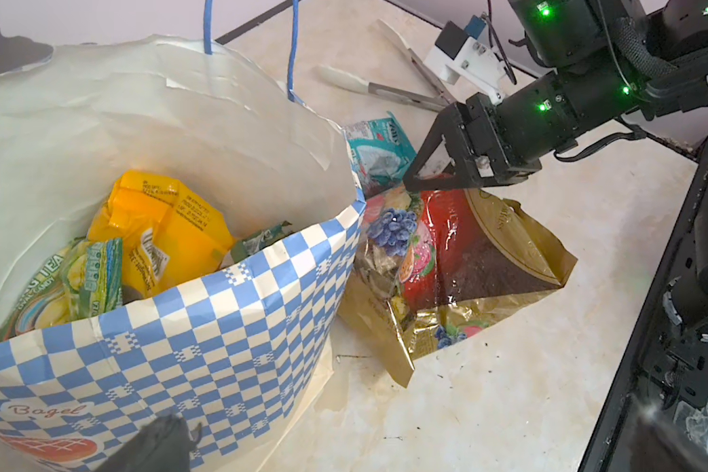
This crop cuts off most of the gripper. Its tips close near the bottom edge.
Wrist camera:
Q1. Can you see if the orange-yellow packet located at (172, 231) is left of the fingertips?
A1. yes

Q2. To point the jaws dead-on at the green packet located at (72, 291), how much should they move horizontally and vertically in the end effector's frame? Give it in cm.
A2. In the gripper's own frame, pointing the fingers straight at the green packet located at (72, 291) calls for a shift of 28.6 centimetres to the left and 16.8 centimetres down.

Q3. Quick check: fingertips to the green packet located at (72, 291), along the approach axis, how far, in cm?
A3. Measured along the approach axis, the fingertips are short of the green packet located at (72, 291) by 25.1 centimetres.

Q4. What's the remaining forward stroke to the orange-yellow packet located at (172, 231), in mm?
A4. The approach depth from the fingertips to the orange-yellow packet located at (172, 231) is about 288 millimetres.

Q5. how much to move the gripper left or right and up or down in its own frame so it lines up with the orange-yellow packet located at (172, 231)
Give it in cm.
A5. To line the gripper up with the orange-yellow packet located at (172, 231) in its own frame, it should move 20.8 centimetres to the left and 13.4 centimetres down.

